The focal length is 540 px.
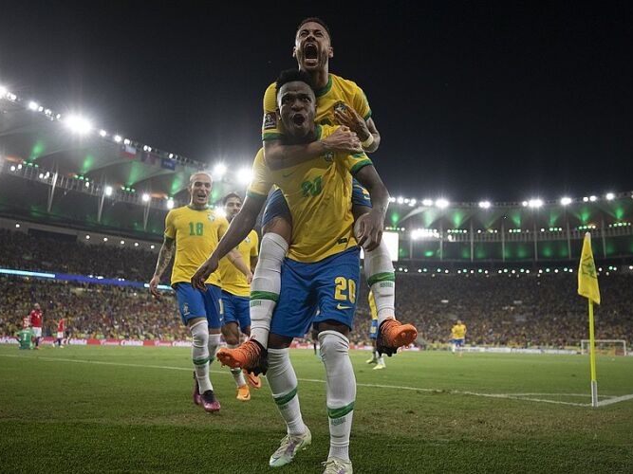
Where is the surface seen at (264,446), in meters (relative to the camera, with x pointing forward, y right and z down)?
(4.08, -0.39, 1.57)

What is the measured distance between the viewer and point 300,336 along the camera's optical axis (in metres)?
3.69

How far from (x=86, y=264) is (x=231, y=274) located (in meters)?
41.8

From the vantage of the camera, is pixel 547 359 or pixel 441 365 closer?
pixel 441 365

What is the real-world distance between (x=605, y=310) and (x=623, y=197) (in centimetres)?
1130

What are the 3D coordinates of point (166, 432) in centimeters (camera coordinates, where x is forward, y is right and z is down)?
(441, -121, 158)

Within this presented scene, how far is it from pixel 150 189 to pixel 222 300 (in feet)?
150

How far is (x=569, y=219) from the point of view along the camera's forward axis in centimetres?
5889

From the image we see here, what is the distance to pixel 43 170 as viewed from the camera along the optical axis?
4453 centimetres

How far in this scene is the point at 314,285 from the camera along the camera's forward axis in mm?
3572

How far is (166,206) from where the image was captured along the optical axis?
5229 centimetres

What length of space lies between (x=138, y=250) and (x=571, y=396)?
160 ft

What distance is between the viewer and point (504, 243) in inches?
2481

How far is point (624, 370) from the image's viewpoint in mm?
16249

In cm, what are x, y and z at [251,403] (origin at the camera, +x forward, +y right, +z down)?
(671, -79, 206)

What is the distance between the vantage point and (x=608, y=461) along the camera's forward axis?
143 inches

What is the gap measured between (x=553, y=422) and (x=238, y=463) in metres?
3.54

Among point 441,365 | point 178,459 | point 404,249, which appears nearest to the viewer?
point 178,459

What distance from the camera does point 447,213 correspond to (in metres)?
61.5

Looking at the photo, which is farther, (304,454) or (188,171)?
(188,171)

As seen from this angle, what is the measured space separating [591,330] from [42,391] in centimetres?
759

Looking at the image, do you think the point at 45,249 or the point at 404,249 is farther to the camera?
the point at 404,249

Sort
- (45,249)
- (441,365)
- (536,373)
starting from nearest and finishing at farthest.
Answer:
(536,373), (441,365), (45,249)
